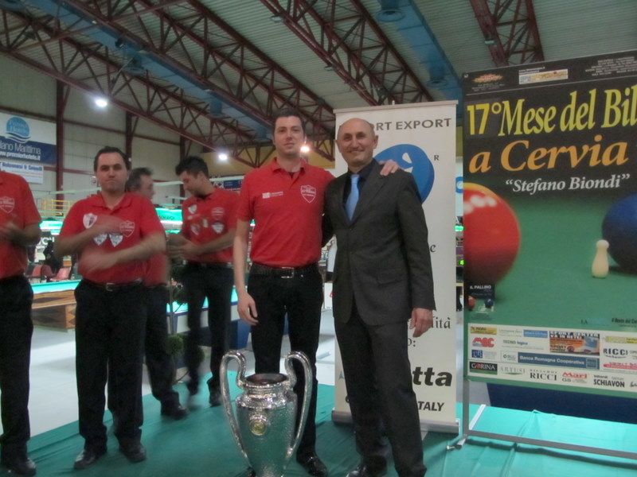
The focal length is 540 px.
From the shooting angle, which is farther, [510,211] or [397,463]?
[510,211]

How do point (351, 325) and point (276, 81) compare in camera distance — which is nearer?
point (351, 325)

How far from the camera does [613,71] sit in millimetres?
2320

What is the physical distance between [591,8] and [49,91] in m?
14.2

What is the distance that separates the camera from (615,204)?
2.37 meters

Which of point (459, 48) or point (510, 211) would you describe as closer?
point (510, 211)

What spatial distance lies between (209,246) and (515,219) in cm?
166

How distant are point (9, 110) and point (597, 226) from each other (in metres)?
16.1

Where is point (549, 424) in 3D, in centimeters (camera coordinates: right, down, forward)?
(124, 100, 290)

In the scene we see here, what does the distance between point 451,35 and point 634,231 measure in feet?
27.7

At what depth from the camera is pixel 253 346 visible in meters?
2.32

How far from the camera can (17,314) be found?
234 centimetres

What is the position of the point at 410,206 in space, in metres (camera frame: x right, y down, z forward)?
(0.35, -0.12, 2.06)

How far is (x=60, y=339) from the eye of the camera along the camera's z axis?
6.16m

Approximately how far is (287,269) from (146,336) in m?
1.38

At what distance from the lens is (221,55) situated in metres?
11.9

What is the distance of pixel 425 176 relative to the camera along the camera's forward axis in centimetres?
278

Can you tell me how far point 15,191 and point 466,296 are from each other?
2.12 m

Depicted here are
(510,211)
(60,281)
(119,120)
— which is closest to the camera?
(510,211)

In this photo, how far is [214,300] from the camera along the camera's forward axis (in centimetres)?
325

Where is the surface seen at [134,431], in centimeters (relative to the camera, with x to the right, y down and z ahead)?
(-85, 89, 249)

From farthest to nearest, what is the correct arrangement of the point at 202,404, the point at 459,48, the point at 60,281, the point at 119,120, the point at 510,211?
the point at 119,120
the point at 459,48
the point at 60,281
the point at 202,404
the point at 510,211

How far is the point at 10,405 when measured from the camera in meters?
2.35
